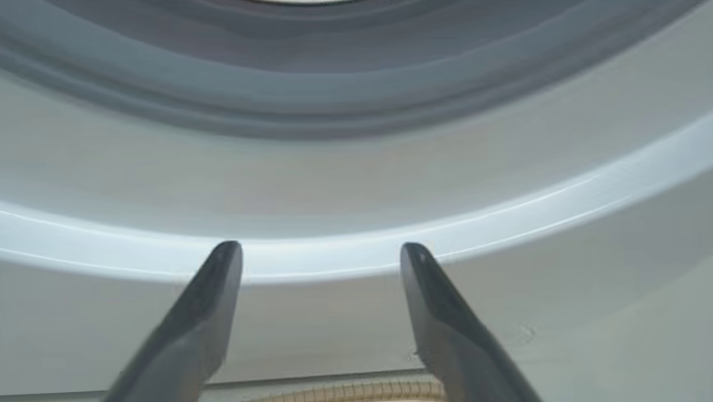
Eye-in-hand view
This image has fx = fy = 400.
1. Depth to the surface at (47, 166), please. Answer in a sentence.
The camera is separated from the surface at (47, 166) by 143 millimeters.
2. The surface at (64, 153) and the surface at (17, 195): distance? Answer in a sentence.
A string stretched from the surface at (64, 153) to the surface at (17, 195) would measure 34 millimeters.
3. Tell me if the surface at (64, 153) is nearer to the camera than 110 millimeters. Write 1 for yes and 0 for no.
0
4. How much distance separates the camera from the surface at (45, 185)? Answer in a sentence.
The picture puts the surface at (45, 185) at a depth of 150 millimeters.
5. Give me the range from the camera to the surface at (17, 195). Answer in a sentence.
The surface at (17, 195) appears at a camera distance of 151 millimeters.
6. Checking: how far is the surface at (79, 152) from my camera right now? Answer in a sentence.
Looking through the camera, the surface at (79, 152) is about 143 millimeters away.
7. Along the viewing direction, how far away is the surface at (208, 172)? Answer in a sentence.
The surface at (208, 172) lies at roughly 165 millimeters from the camera.
